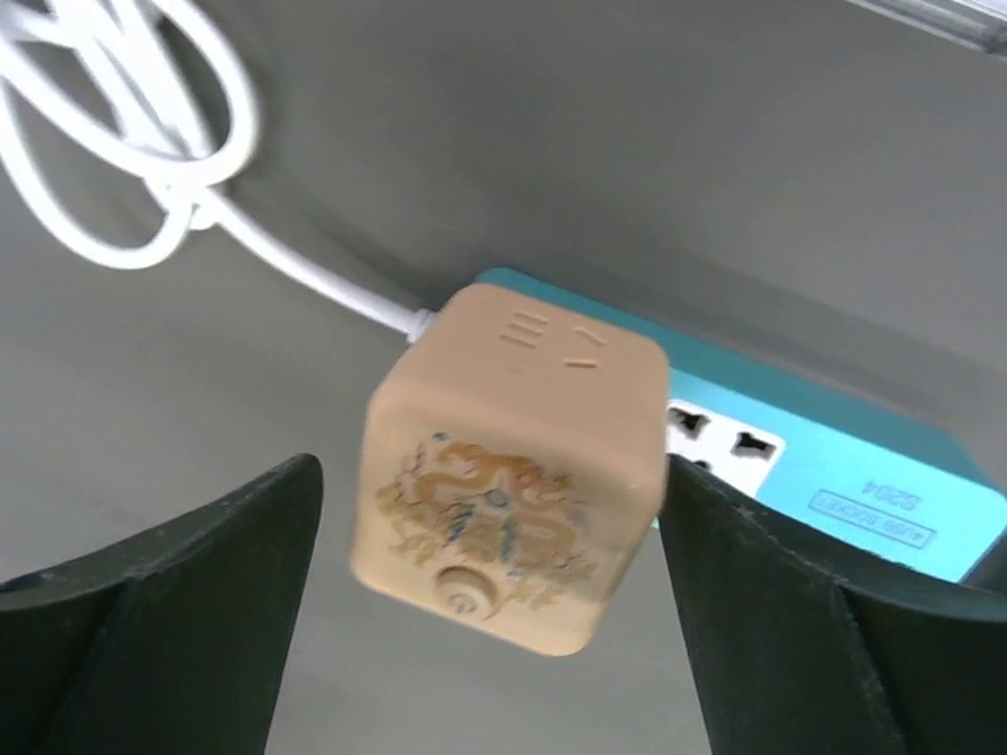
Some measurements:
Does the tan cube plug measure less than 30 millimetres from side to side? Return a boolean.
false
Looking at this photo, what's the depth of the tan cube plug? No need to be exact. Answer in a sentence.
In camera coordinates, the tan cube plug has a depth of 112 millimetres.
